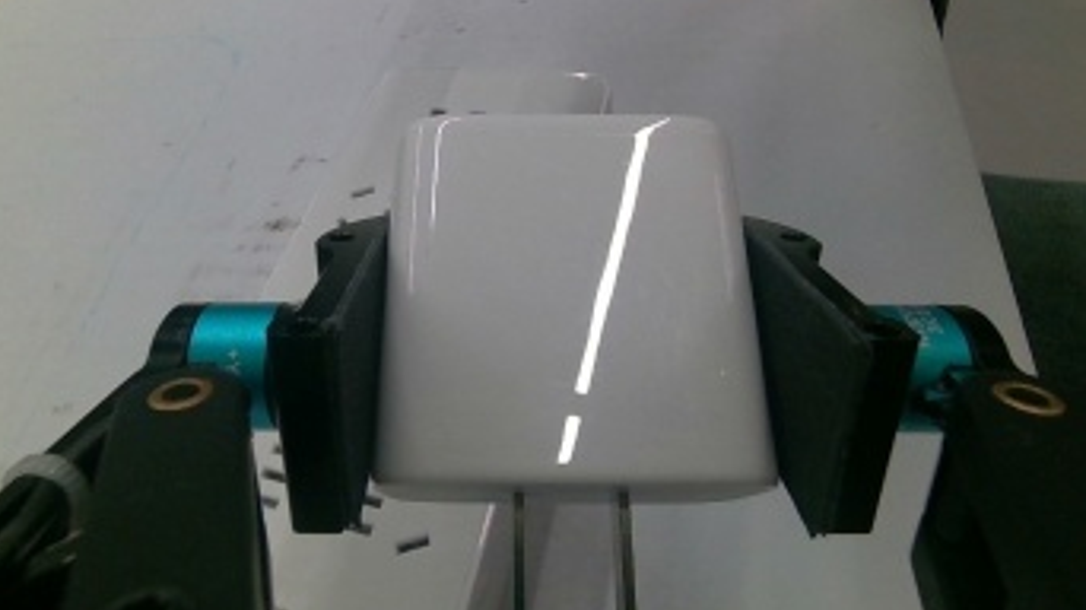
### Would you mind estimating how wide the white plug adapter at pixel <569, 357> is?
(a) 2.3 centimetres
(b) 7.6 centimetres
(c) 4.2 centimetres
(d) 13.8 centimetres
(c)

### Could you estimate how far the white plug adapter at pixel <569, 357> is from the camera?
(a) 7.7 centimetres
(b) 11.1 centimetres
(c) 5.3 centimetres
(a)

